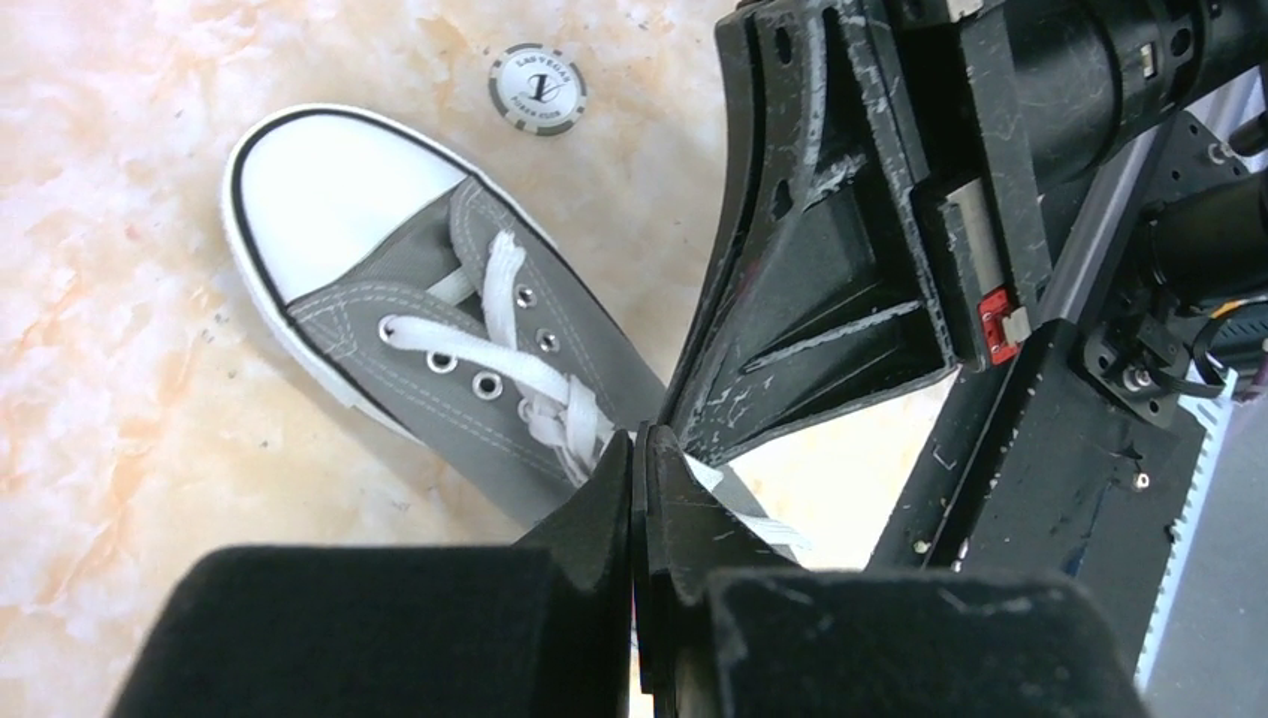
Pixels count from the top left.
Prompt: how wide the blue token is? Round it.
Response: This image doesn't seem to have a blue token in it.

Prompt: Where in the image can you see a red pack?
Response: I can't spot any red pack.

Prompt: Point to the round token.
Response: (x=537, y=86)

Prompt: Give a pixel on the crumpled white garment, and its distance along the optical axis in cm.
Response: I can't spot any crumpled white garment.

